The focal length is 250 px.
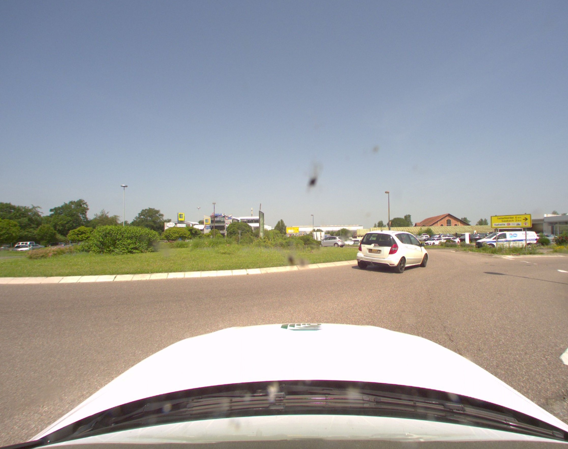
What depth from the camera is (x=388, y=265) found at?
8484 mm

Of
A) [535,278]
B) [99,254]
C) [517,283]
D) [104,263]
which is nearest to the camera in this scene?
[517,283]

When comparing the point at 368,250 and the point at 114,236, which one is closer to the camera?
the point at 368,250

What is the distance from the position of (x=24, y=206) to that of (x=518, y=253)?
369 ft

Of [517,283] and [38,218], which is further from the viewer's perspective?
[38,218]

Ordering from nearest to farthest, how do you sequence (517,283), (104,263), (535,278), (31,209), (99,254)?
(517,283) < (535,278) < (104,263) < (99,254) < (31,209)

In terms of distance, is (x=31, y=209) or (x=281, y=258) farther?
(x=31, y=209)

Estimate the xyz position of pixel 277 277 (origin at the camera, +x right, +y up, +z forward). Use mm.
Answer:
(-198, -1694, 8020)

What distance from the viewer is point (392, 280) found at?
24.3 feet

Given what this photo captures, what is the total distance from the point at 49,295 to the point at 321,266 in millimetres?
8255

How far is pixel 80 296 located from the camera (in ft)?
19.6

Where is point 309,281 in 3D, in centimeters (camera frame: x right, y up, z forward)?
(78, -168, 730)

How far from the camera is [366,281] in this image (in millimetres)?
7195

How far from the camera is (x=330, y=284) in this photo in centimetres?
692

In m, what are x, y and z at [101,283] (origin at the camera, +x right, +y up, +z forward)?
(-5.36, -1.72, 7.60)

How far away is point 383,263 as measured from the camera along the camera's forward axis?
28.1 ft

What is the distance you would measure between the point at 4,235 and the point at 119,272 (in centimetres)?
4571

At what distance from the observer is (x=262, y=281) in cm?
734

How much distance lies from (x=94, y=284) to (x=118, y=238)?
9094 millimetres

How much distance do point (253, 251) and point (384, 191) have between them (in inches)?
1098

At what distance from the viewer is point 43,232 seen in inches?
2677

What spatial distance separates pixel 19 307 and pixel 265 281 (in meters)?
5.24

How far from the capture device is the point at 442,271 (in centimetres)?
913
